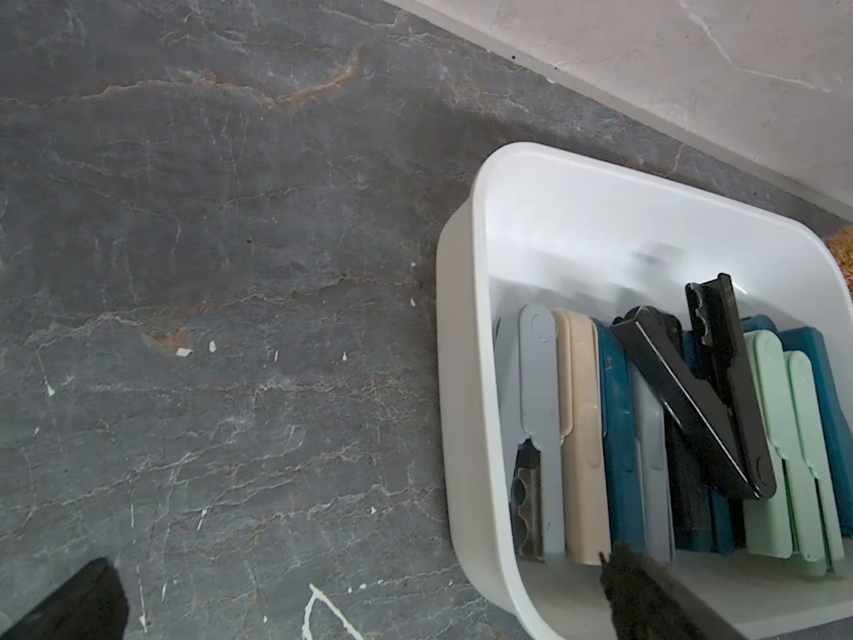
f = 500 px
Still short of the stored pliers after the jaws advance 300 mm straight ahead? no
